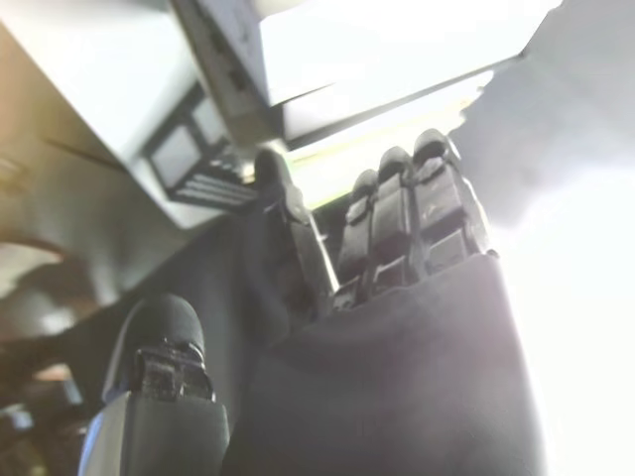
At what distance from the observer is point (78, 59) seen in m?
0.301

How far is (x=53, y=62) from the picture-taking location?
0.964ft

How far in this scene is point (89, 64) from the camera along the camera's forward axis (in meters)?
0.310
